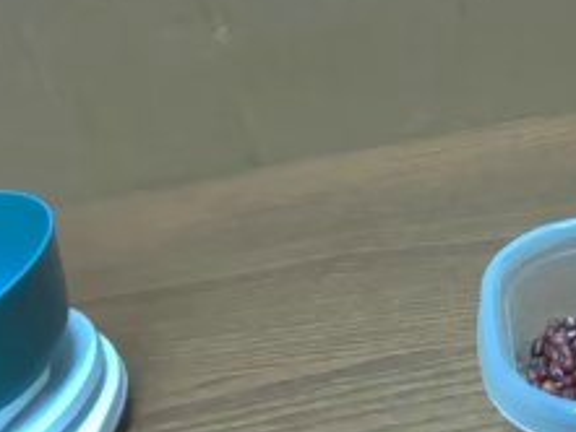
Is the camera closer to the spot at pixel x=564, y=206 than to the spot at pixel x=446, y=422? No.
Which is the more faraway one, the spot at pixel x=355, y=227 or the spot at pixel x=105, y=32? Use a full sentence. Between the spot at pixel x=355, y=227 and the spot at pixel x=105, y=32, the more distant from the lens is the spot at pixel x=105, y=32.
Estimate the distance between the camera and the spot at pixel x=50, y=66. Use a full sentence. The spot at pixel x=50, y=66 appears at a camera distance of 65.0 centimetres.
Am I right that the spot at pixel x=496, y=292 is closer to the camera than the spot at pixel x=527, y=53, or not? Yes.
